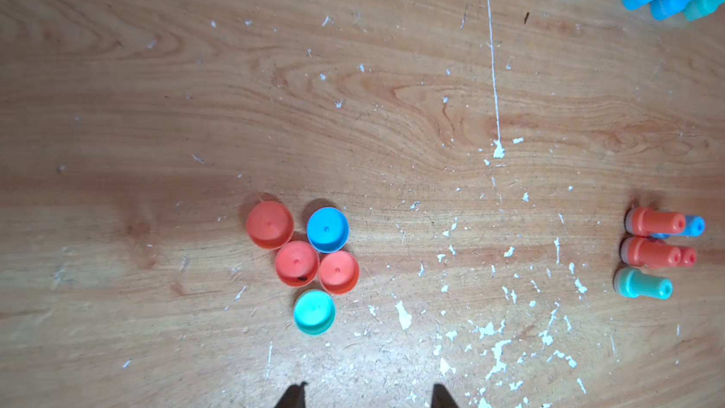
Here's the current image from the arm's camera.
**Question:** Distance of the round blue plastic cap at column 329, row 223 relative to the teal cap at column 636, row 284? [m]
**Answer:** 0.283 m

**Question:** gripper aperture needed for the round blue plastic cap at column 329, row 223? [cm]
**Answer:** 2.6 cm

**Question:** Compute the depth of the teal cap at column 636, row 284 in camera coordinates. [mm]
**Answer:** 263 mm

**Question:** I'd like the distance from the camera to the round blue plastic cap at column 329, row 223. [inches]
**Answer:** 7.3 in

